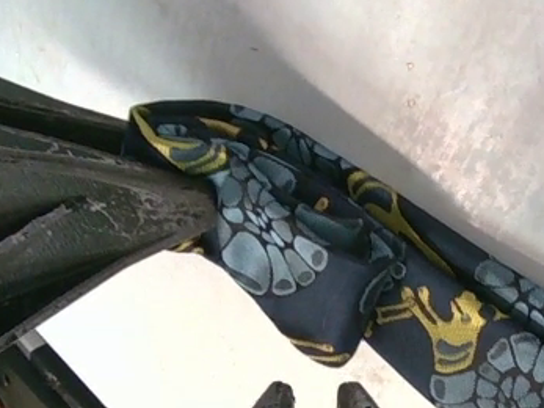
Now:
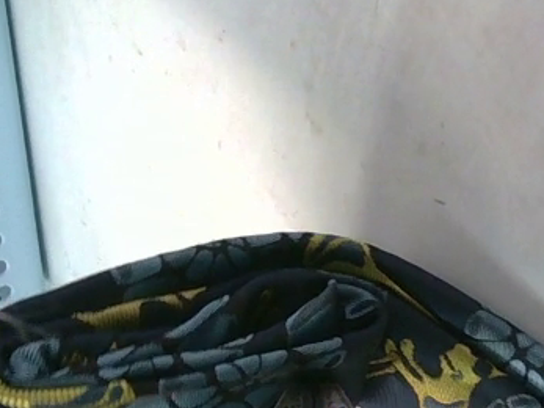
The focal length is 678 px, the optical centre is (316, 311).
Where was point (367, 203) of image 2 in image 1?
[205, 64]
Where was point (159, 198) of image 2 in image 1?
hidden
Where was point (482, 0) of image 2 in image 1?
out of view
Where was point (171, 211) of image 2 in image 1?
hidden
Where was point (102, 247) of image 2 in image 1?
hidden
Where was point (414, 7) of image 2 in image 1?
out of view
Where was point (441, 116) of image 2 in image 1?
out of view
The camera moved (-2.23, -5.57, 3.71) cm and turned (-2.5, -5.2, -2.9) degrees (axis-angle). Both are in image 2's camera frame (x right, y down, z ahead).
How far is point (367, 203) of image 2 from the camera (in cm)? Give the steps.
Match in image 1: (205, 64)
Lens distortion: small
With the camera's turn undone = (205, 64) rotated by (2.5, 5.2, 2.9) degrees = (279, 29)
Parallax in y = 29 - 203 = -174 px
Pixels from centre = 29 - 311 = -282 px
Depth = (focal length * move down - pixels from centre * move ahead) / parallax = (678 * (-5.57) - (-282) * 3.71) / (-174) = (-3776.46 - (-1046.22)) / (-174) = -2730.24 / (-174) = 15.7 cm
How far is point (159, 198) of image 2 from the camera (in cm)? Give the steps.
Match in image 1: hidden, so can't triangulate
Estimated depth ≈ 22.5 cm
